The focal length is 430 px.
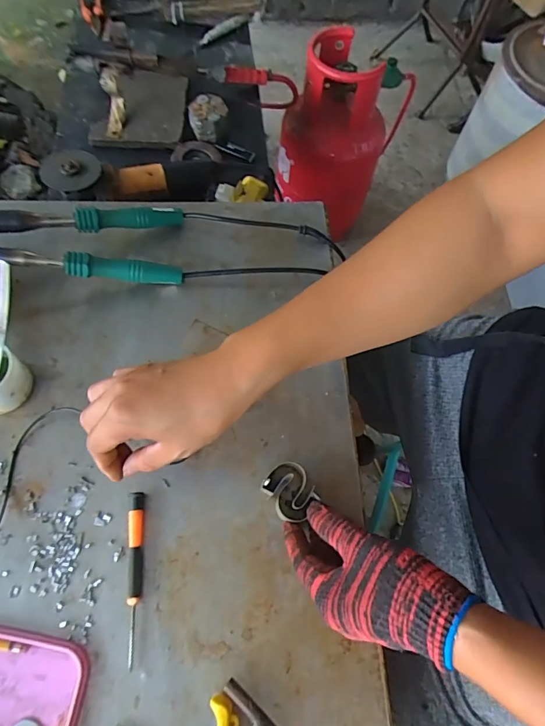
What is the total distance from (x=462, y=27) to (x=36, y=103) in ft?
6.62

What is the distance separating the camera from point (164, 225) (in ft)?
1.80

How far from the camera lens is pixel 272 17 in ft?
6.51

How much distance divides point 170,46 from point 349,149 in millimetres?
497

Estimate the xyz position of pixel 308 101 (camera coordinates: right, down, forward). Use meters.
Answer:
(0.095, -0.684, 1.134)

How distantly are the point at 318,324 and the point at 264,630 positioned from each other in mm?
279

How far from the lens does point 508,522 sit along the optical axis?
39.1 cm

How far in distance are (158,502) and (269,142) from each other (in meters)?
1.63

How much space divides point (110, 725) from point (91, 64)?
983 mm

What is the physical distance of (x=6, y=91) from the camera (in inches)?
59.76

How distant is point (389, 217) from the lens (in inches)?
61.30

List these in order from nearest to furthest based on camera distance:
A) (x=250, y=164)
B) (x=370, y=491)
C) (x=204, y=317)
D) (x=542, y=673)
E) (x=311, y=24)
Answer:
(x=542, y=673)
(x=204, y=317)
(x=250, y=164)
(x=370, y=491)
(x=311, y=24)

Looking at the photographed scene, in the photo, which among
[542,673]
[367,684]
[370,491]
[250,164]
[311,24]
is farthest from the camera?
[311,24]

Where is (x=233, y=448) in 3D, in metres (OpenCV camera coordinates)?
(-0.040, 0.088, 0.449)

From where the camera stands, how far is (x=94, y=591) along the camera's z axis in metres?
0.39

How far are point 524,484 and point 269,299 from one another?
12.91 inches

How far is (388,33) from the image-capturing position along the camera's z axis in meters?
2.05

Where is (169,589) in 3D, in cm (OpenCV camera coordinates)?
(-9.4, 20.7, 39.6)

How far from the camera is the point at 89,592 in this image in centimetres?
39.2

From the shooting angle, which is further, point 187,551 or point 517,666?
point 187,551

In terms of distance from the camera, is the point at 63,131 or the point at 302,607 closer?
the point at 302,607

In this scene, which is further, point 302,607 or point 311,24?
point 311,24

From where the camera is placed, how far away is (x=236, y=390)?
0.32 meters
